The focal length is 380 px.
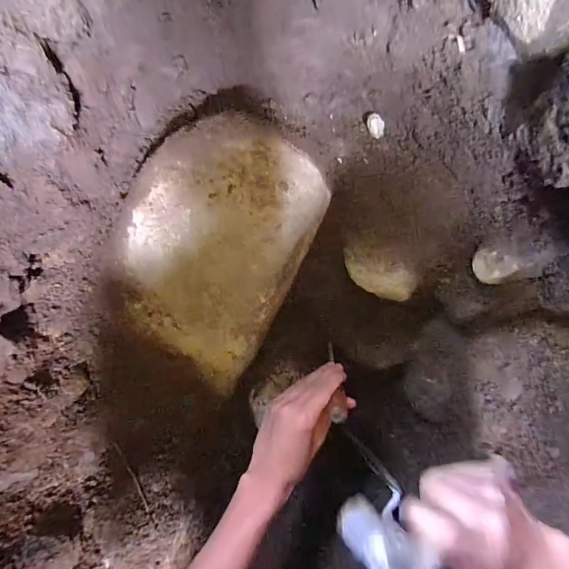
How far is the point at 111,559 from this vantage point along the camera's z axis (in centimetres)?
43.7

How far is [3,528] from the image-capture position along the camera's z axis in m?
0.402

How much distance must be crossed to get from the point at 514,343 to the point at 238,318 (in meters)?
0.390

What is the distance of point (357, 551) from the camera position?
0.763ft

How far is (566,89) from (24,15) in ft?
1.550

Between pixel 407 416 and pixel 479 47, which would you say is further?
pixel 407 416

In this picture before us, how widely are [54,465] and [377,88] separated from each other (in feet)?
1.997

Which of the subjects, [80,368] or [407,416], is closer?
[80,368]

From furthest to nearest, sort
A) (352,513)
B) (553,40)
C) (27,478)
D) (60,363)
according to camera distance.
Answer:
(60,363) → (27,478) → (553,40) → (352,513)

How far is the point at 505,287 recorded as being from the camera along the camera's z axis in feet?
1.629

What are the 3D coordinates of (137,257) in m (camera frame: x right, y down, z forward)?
(-0.176, -0.032, 0.453)

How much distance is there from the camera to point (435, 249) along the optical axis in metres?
0.510

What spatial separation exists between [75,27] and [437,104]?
391 millimetres

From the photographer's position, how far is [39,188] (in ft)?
1.255

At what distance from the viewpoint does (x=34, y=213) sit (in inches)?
15.35

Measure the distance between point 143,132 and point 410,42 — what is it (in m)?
0.333

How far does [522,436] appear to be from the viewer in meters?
0.528

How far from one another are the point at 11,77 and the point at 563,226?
57.7 cm

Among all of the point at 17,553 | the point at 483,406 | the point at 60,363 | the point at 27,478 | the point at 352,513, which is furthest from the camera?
the point at 483,406

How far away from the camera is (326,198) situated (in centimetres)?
45.4

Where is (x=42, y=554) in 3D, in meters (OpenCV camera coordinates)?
(-0.253, 0.283, 0.395)

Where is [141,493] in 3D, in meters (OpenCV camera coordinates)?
(-0.178, 0.261, 0.472)
